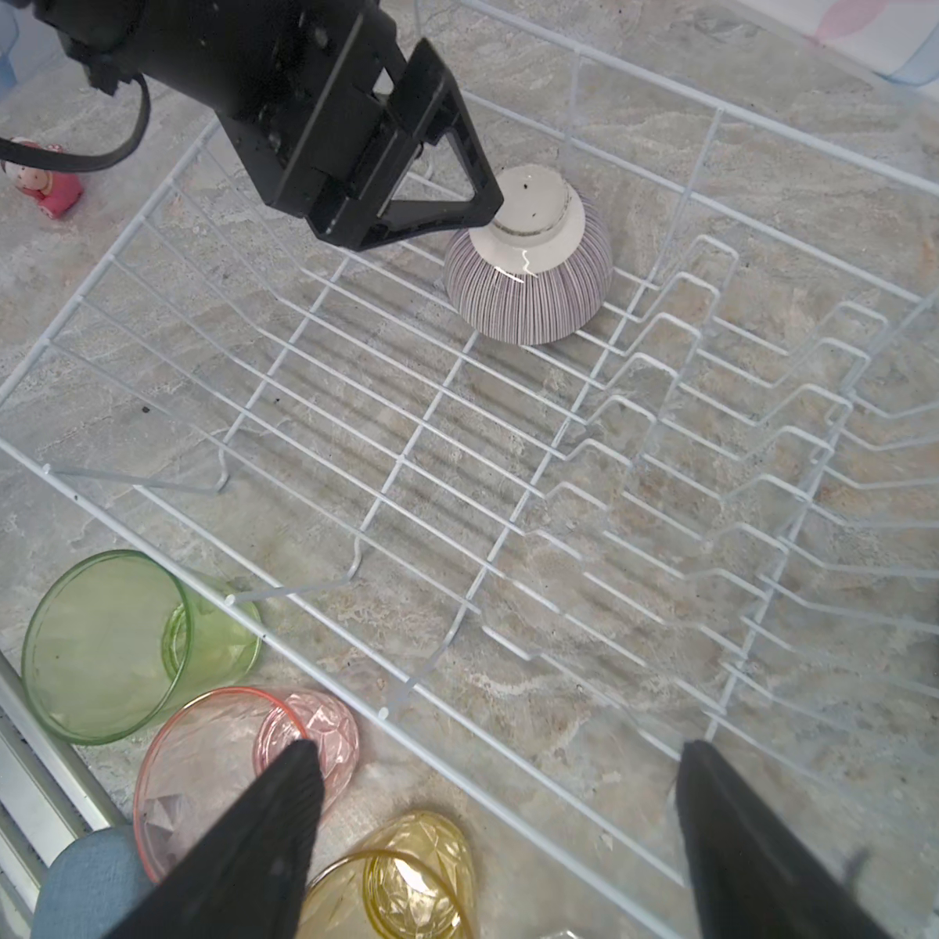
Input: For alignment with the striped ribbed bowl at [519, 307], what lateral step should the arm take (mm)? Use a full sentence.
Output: The side offset from the fingertips to the striped ribbed bowl at [519, 307] works out to 16 mm right.
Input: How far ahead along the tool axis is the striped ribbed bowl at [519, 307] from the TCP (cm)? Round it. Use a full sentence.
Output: Looking down the gripper's axis, the fingertips are behind the striped ribbed bowl at [519, 307] by 26 cm.
